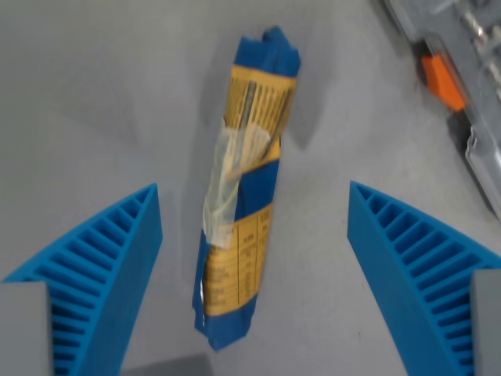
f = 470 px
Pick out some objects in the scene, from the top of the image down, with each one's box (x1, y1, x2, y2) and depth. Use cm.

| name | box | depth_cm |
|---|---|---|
| gray metal device | [385, 0, 501, 219] | 20.1 |
| blue and yellow wrapper | [193, 27, 301, 350] | 21.5 |
| gray metal device | [0, 282, 54, 376] | 8.4 |

